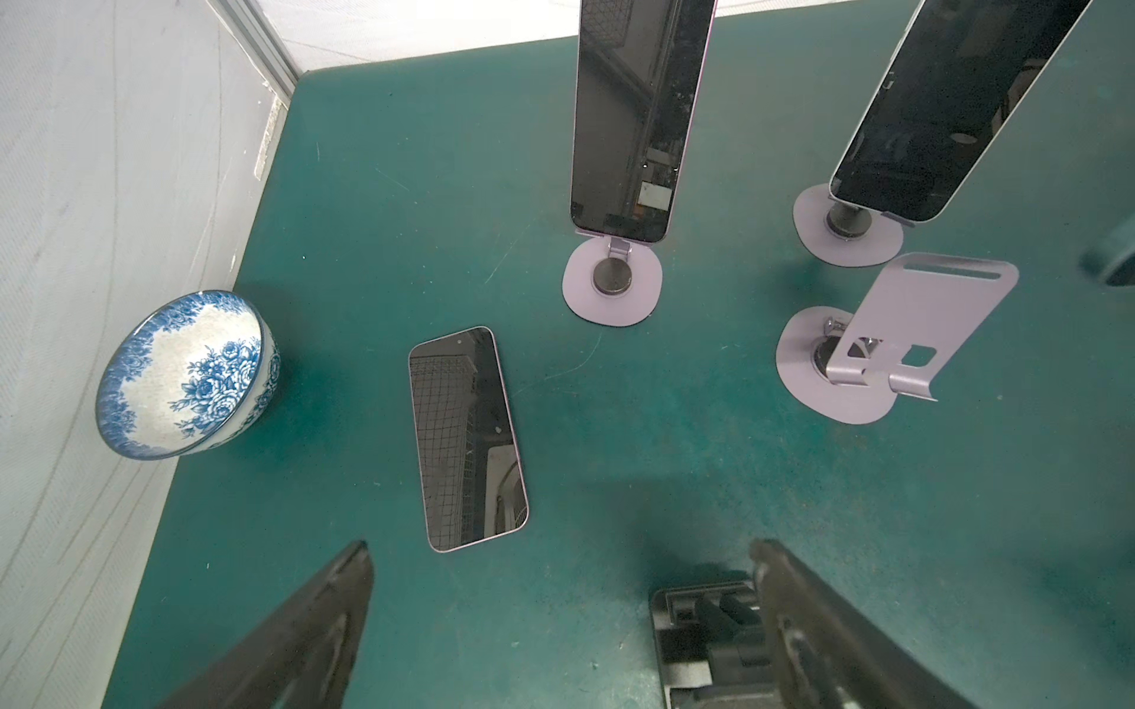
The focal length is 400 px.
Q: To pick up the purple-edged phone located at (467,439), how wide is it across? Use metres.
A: 0.071 metres
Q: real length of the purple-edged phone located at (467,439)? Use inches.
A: 5.9 inches
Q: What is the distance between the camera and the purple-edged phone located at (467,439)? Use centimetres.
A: 29.0 centimetres
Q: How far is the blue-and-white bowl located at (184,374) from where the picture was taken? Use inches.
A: 12.6 inches
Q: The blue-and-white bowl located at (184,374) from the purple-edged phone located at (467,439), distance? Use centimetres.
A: 24.1 centimetres
